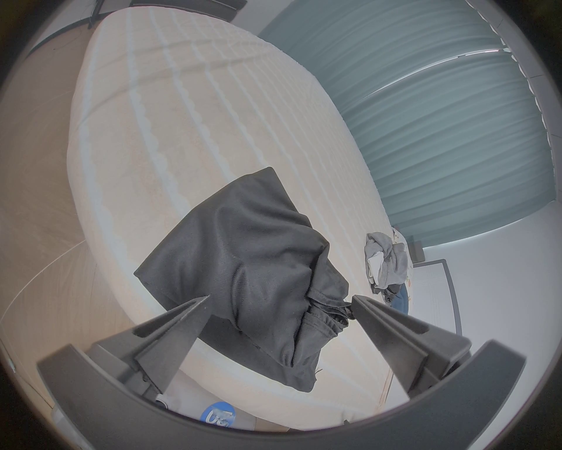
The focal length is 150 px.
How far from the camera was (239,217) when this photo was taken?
16.4 cm

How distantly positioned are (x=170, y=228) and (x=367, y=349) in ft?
2.073

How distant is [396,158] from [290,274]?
5.397ft

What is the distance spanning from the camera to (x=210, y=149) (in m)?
0.182

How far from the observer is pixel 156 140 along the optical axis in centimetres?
13.2

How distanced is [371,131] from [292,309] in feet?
5.521

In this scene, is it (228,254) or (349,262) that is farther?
(349,262)

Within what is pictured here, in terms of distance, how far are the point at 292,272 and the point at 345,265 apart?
22.3cm

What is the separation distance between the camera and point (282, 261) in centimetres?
19.9

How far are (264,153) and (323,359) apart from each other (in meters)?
0.408

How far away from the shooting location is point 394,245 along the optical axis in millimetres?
524

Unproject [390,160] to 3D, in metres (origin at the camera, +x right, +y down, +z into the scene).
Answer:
(1.079, -0.632, 1.222)

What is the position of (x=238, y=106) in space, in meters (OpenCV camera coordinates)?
(-0.079, -0.227, 0.241)

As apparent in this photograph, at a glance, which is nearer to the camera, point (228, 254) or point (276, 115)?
point (228, 254)

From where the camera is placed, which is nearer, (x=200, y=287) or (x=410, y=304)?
(x=200, y=287)

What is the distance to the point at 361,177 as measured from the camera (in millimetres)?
767

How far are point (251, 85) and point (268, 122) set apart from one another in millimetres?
129

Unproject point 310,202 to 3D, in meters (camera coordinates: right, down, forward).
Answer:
(0.064, -0.048, 0.318)

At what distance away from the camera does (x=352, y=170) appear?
0.662m

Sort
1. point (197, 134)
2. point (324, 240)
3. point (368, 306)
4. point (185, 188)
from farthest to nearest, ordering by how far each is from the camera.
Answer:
point (324, 240) → point (197, 134) → point (185, 188) → point (368, 306)

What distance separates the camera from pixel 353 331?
32.9 centimetres

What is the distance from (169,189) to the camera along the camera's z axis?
137 mm

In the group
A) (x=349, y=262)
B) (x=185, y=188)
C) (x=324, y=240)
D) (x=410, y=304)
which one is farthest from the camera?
(x=410, y=304)
